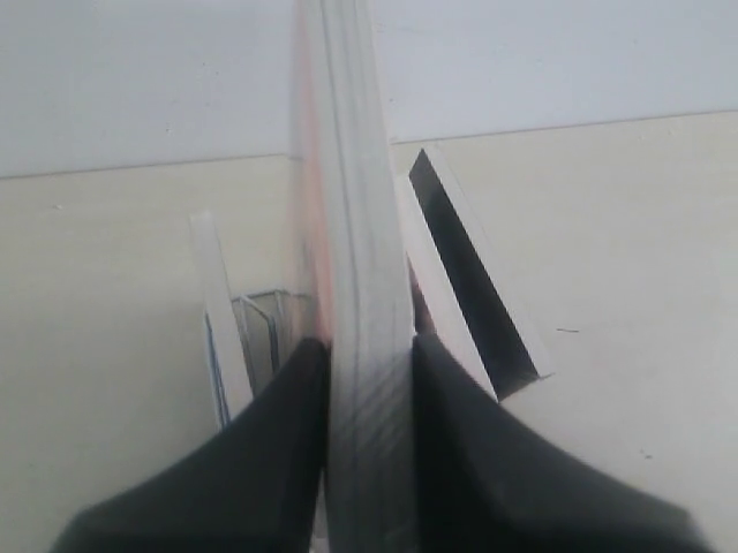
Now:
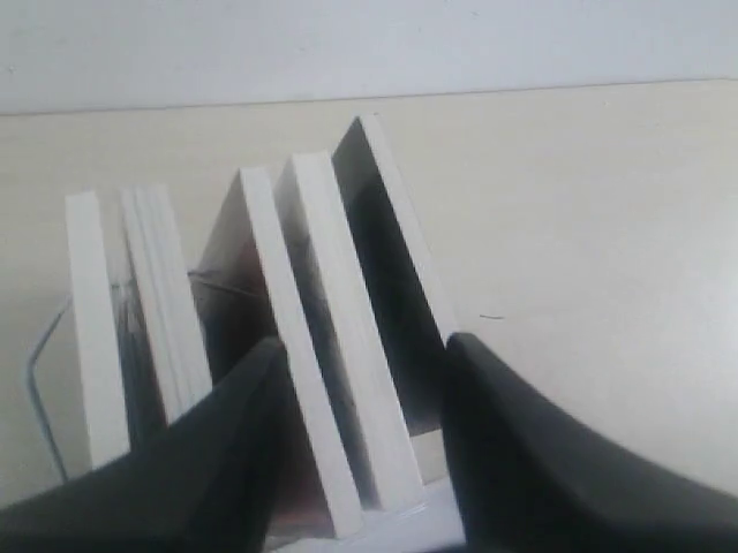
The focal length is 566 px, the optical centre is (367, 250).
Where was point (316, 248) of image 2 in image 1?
[412, 247]
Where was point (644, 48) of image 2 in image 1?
[697, 86]
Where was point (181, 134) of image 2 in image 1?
[290, 179]
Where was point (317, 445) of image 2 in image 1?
hidden
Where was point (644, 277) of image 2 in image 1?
[710, 295]
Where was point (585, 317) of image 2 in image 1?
[652, 331]
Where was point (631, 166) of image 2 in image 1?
[693, 193]
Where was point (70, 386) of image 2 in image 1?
[211, 379]
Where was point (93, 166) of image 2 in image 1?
[224, 207]
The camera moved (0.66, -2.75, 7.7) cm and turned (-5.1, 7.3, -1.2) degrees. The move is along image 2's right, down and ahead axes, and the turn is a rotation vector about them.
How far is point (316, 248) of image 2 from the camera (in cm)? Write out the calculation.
Match in image 1: (412, 247)
Lens distortion: small
Corrected for the turn = (412, 247) rotated by (5.1, -7.3, 1.2) degrees = (340, 197)
Parallax in y = 197 - 248 = -51 px
Pixels from centre = 197 - 250 = -53 px
Depth = (focal length × move down - pixels from centre × move ahead) / parallax = (566 × (-2.75) - (-53) × 7.7) / (-51) = (-1556.5 - (-408.1)) / (-51) = -1148.4 / (-51) = 22.5 cm
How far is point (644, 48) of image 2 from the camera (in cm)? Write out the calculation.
Match in image 1: (697, 86)
Lens distortion: small
Corrected for the turn = (697, 86) rotated by (5.1, -7.3, 1.2) degrees = (618, 48)
Parallax in x = 618 - 644 = -26 px
Pixels from centre = 618 - 367 = 251 px
Depth = (focal length × move right - pixels from centre × move ahead) / parallax = (566 × 0.66 - 251 × 7.7) / (-26) = (373.56 - 1932.7) / (-26) = -1559.14 / (-26) = 60.0 cm
